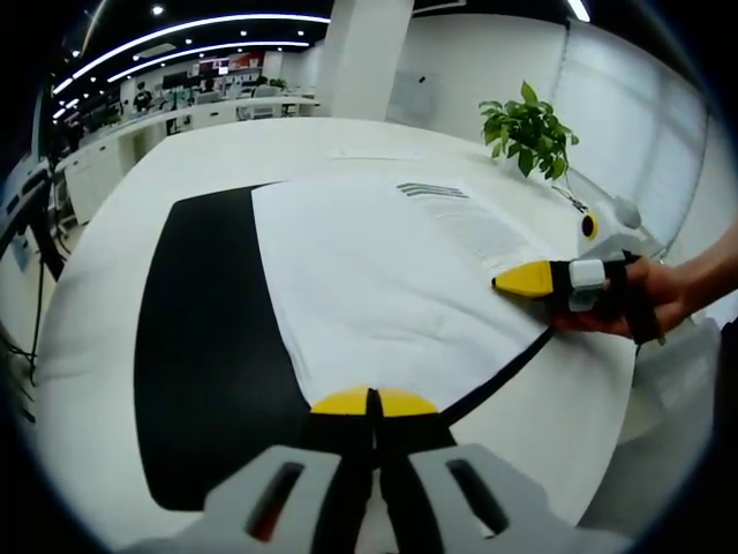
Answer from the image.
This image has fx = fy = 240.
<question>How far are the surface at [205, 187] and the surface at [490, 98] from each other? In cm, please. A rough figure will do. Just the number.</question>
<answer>293</answer>
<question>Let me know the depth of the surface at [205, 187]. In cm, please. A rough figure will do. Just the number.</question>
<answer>26</answer>
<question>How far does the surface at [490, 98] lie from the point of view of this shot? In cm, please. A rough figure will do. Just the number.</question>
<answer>191</answer>
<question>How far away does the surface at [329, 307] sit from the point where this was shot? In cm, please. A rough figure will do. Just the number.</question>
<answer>16</answer>
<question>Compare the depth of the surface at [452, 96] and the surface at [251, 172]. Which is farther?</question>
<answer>surface at [452, 96]</answer>
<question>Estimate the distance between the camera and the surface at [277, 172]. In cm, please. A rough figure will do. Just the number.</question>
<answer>32</answer>
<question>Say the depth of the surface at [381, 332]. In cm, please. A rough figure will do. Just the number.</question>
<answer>15</answer>
